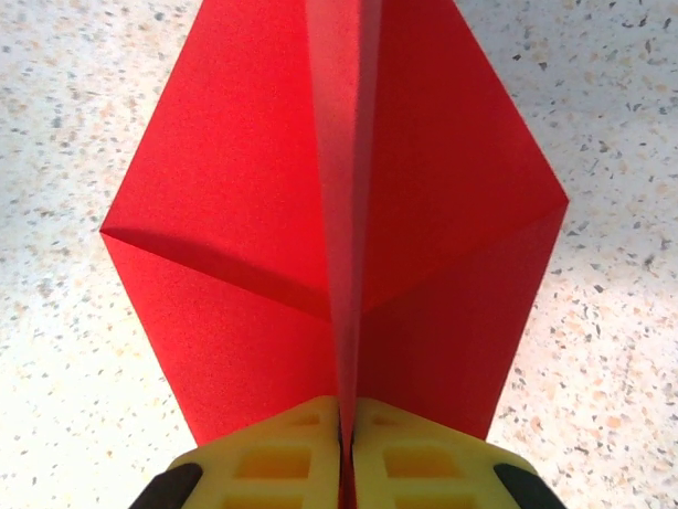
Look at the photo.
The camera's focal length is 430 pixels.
- Is point (118, 360) nearer the camera than point (660, 57) is?
- No
- Please compare point (422, 458) and point (654, 492) and say which is nearer to the camera.
- Point (422, 458)
- Determine the distance from point (138, 477) to point (528, 231).
- About 190 millimetres
- Please report the distance between the lens and point (138, 477).
- About 188 millimetres
- Measure how far point (118, 360) and point (6, 379) are from each other.
- About 65 millimetres
